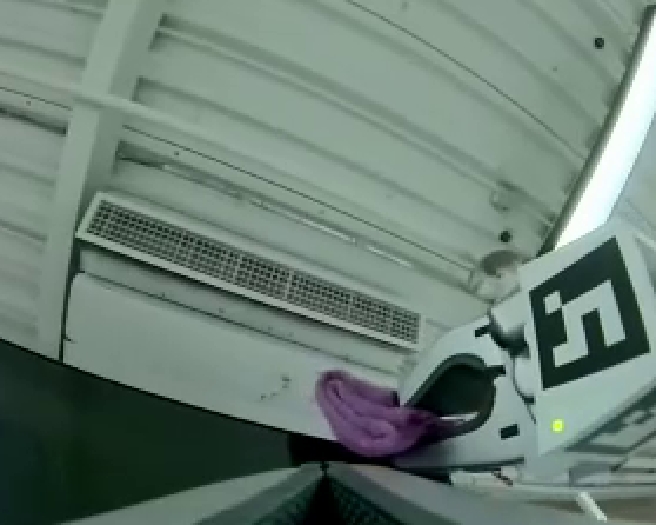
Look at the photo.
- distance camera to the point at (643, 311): 10.1 cm
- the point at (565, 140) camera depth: 141.7 cm
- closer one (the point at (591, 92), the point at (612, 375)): the point at (612, 375)
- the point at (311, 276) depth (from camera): 123.2 cm
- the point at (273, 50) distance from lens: 115.7 cm
